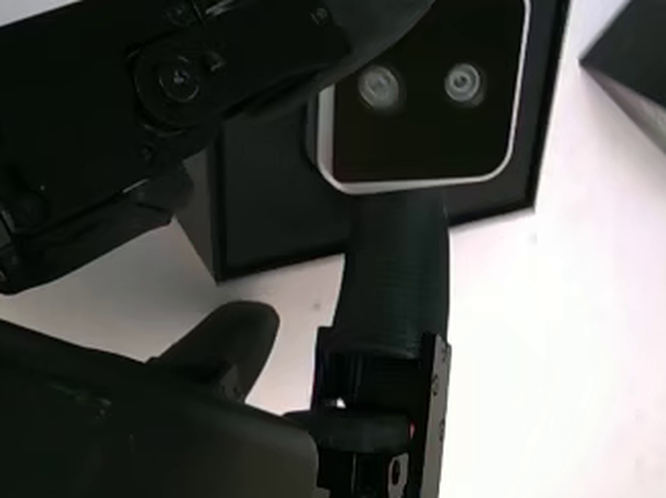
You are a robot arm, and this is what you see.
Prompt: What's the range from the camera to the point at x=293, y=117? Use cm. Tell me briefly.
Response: It's 16.4 cm away.

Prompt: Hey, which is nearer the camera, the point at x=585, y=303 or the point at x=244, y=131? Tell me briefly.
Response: The point at x=244, y=131 is nearer the lens.

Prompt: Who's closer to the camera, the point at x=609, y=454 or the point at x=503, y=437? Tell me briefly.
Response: The point at x=503, y=437.

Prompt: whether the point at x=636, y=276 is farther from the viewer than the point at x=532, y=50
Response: Yep.

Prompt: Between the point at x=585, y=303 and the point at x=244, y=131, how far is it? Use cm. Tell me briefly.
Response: I get 20.6 cm.

